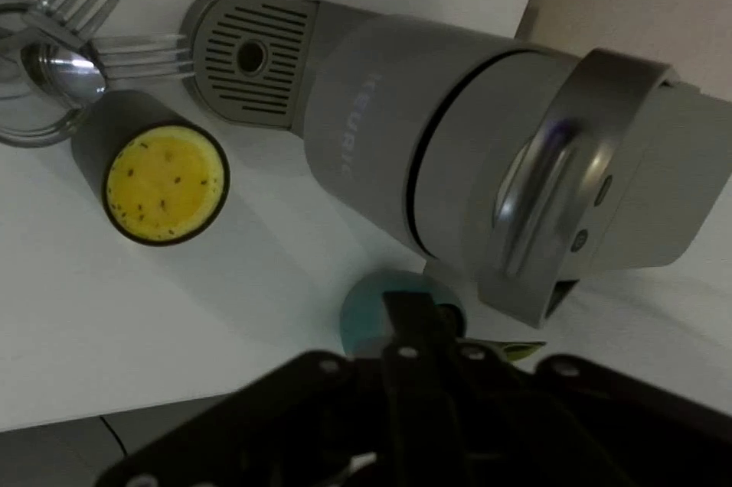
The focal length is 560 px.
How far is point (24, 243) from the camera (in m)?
0.452
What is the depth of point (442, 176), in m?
0.236
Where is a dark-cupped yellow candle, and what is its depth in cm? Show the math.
Pixel: (169, 174)
Endpoints: (121, 230), (211, 141)
Size in the image = sqrt((211 - 121)^2 + (230 - 141)^2) = 127 px
True size ≈ 8.7 cm
Depth = focal length * true size / size in the image = 560 * 8.7 / 127 = 38.4 cm
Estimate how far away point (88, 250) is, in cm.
48.4
